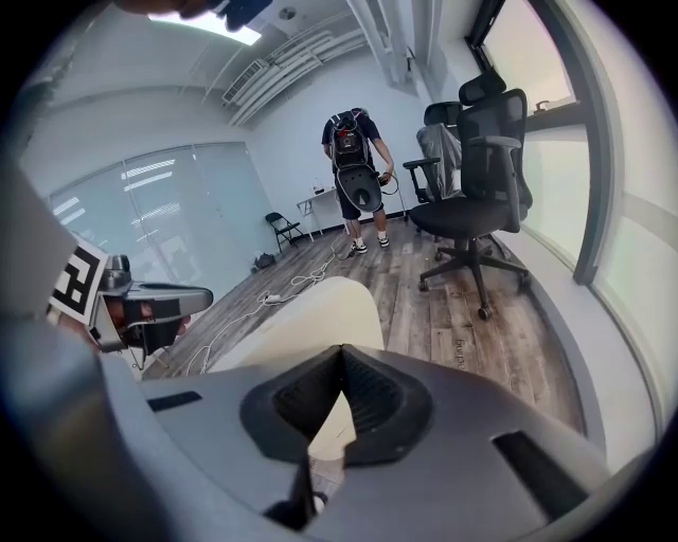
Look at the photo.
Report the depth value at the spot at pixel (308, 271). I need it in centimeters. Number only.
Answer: 180.7
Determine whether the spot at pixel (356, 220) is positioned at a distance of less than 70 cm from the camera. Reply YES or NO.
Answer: NO
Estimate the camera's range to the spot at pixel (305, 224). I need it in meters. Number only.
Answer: 3.209
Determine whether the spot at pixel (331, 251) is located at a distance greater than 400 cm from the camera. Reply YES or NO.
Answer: NO
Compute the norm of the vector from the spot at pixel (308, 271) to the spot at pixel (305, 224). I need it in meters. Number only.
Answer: 1.716
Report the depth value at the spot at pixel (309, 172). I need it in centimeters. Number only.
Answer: 259.3
